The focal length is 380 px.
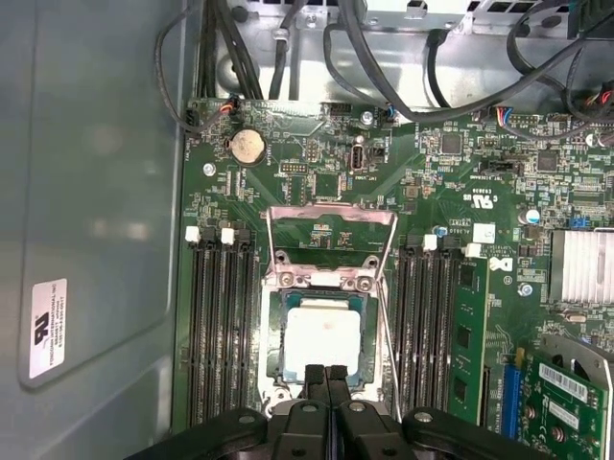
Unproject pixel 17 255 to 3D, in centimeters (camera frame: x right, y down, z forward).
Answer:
(-8.4, 0.6, 11.0)

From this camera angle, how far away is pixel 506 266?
0.748 ft

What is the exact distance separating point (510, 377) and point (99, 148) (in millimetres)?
245

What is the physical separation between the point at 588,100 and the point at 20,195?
286mm

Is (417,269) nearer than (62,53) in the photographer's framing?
No

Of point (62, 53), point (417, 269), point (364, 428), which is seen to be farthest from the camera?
point (417, 269)

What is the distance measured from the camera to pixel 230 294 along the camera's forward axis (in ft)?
0.755

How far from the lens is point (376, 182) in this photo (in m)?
0.231

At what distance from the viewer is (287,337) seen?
0.224 metres

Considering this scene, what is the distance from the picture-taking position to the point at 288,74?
247mm

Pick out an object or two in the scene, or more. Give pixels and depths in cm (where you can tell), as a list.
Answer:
- cpu (323,335): 22.3 cm
- thin wire lever (391,355)
- motherboard (432,192): 23.0 cm
- cover (302,213): 22.6 cm

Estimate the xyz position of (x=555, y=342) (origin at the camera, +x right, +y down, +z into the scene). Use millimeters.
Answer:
(129, 56, 194)

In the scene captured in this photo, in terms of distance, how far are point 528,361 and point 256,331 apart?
0.156 meters

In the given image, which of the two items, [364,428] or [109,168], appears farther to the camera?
[109,168]

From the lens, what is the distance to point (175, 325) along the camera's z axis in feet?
0.774

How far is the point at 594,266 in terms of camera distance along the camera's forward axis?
21.4cm

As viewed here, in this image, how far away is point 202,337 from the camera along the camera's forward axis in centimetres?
23.2

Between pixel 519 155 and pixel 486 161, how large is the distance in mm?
19
